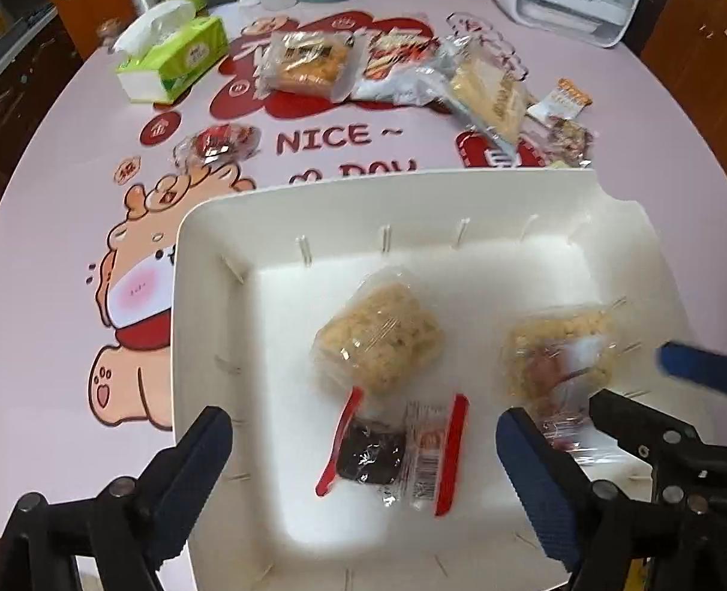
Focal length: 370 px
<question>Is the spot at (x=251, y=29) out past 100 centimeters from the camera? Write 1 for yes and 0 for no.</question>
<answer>0</answer>
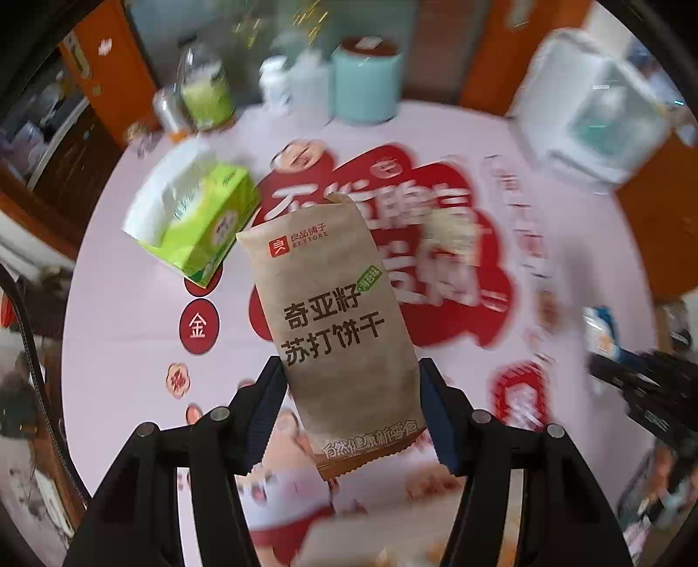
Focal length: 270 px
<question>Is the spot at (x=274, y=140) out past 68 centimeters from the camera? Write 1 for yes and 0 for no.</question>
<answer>0</answer>
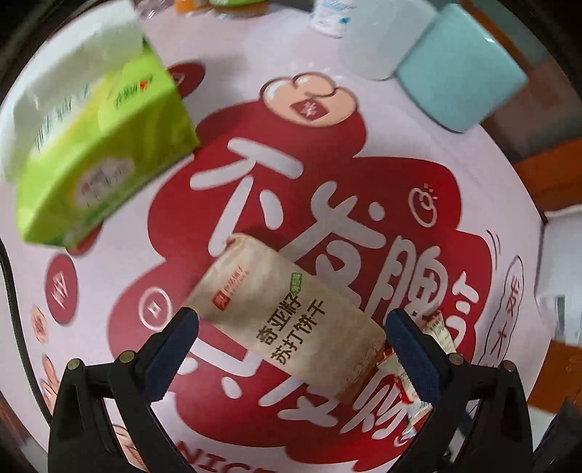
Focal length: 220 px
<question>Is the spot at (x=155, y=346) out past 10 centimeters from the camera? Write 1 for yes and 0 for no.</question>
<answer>0</answer>
